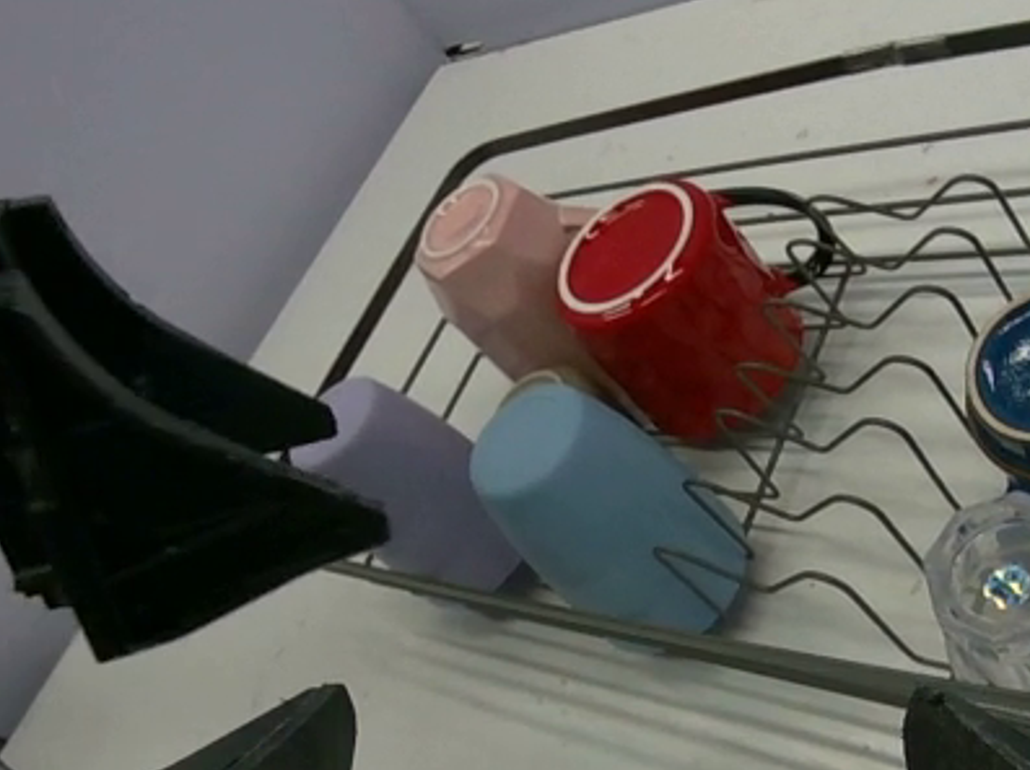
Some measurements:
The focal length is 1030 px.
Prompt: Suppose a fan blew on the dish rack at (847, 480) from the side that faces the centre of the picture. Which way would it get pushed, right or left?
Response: Right

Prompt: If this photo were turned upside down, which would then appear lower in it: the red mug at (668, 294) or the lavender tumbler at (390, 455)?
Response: The red mug

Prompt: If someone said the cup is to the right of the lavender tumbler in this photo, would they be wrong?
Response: No

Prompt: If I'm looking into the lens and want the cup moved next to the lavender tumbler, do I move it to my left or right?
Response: Right

